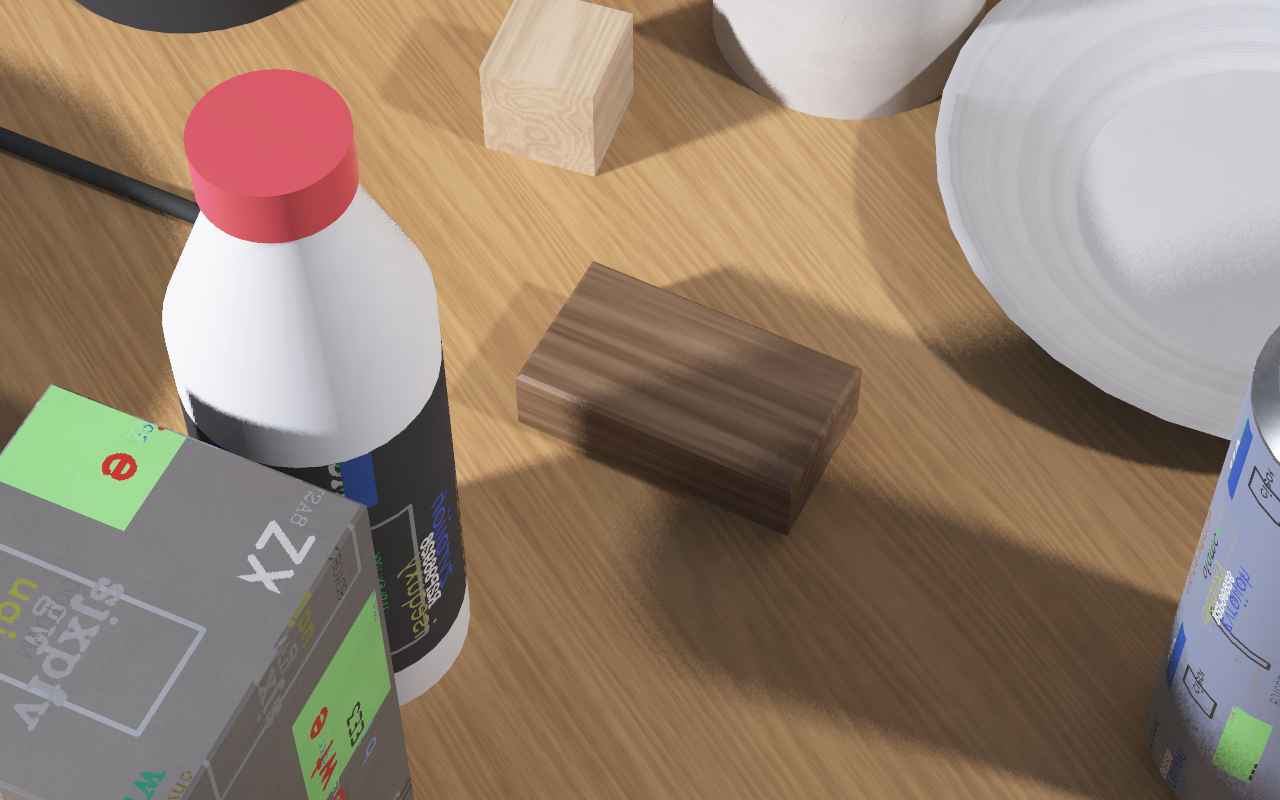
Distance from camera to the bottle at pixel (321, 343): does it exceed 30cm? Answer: Yep.
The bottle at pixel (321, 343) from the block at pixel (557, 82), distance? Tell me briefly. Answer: 18.9cm
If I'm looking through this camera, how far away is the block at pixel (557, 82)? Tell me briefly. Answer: Roughly 65.8cm from the viewpoint.
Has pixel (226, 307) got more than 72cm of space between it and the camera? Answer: Nope.
